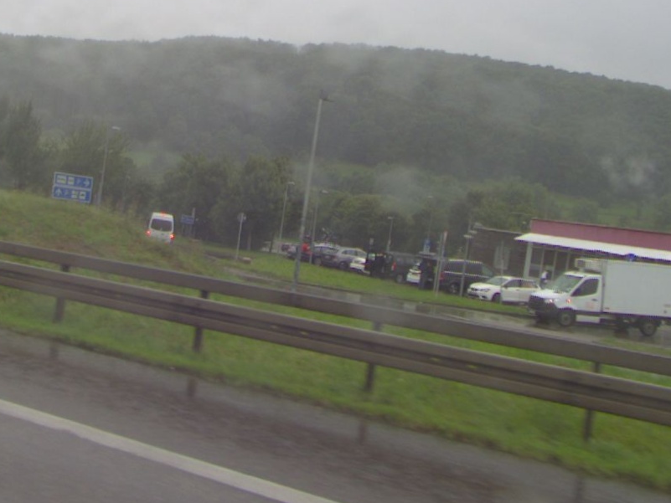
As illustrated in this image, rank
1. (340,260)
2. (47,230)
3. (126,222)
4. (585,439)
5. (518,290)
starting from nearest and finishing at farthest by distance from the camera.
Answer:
1. (585,439)
2. (47,230)
3. (126,222)
4. (518,290)
5. (340,260)

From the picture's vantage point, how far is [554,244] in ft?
192

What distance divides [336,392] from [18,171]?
175 feet

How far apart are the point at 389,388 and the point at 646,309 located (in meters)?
32.2

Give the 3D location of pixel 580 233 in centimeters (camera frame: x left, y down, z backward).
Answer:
(-1507, -117, -5668)

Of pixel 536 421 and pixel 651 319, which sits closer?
pixel 536 421

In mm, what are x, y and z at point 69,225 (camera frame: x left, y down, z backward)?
(4899, -455, -14706)

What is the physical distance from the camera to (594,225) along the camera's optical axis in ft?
183

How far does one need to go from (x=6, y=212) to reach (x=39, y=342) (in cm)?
648

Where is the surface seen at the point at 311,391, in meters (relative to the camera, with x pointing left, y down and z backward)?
(0.26, 1.31, -8.25)

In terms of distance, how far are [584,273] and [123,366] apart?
1255 inches

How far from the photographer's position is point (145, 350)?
8.96 meters

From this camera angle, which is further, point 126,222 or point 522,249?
point 522,249

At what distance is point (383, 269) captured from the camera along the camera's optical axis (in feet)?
168

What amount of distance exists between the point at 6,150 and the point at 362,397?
54.1 metres

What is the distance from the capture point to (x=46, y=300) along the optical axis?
33.9 feet

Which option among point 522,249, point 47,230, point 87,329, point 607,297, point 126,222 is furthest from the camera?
point 522,249

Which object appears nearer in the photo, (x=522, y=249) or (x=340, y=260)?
(x=340, y=260)

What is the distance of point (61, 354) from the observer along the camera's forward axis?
28.3 feet

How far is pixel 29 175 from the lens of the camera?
58.5 meters

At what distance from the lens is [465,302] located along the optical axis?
4045 cm

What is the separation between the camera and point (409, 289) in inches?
1801

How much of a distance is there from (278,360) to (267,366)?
1832 millimetres
